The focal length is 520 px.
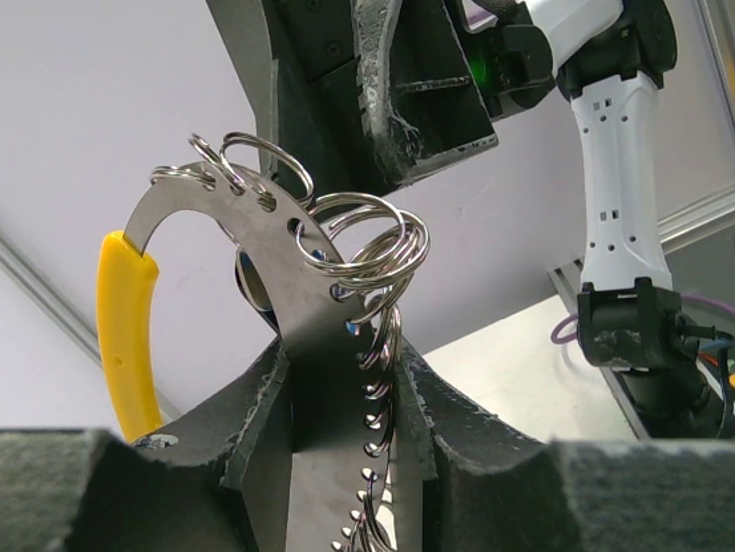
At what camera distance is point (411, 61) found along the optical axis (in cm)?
17.7

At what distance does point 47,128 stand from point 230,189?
749mm

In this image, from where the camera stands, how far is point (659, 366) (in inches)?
17.33

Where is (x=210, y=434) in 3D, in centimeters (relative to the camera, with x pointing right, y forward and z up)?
(-2.3, 7.6, -2.4)

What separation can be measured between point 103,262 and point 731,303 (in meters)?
0.65

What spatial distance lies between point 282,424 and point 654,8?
1.655ft

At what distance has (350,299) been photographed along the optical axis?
10.9 cm

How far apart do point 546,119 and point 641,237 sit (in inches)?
11.65

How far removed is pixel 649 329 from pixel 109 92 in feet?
2.24

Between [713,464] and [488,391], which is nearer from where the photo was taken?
[713,464]

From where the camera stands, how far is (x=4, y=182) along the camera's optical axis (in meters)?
0.75

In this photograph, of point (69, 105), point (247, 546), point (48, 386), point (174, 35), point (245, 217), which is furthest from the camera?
point (48, 386)

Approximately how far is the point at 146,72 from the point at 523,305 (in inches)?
25.12

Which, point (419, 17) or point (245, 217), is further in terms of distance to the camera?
point (419, 17)

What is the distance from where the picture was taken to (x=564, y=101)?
0.68 metres

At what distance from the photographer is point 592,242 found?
476mm

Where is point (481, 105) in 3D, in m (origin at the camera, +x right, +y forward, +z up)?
(0.038, 0.177, 0.057)

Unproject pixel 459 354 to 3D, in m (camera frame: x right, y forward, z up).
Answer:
(0.131, 0.755, -0.113)

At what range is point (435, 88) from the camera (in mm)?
171

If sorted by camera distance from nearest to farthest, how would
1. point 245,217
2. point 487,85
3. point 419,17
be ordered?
point 245,217, point 419,17, point 487,85

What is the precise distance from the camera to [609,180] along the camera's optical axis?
0.46 metres

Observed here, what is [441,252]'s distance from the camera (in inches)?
31.37

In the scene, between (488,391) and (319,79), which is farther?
(488,391)
